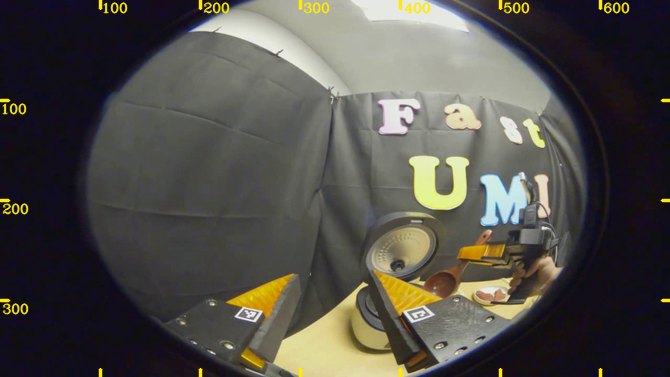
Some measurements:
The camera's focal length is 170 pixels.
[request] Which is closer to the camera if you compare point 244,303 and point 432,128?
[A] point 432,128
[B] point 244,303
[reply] B
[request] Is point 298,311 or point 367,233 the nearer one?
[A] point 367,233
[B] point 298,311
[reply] A
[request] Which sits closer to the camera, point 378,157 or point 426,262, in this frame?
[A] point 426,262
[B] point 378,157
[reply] A
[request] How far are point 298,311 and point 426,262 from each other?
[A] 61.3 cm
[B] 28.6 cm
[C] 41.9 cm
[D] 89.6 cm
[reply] D
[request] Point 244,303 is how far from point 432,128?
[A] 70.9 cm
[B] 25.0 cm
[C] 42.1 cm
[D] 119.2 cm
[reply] D
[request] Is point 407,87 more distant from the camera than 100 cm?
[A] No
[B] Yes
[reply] B
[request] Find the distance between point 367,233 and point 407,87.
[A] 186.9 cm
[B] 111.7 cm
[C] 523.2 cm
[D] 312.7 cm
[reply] D
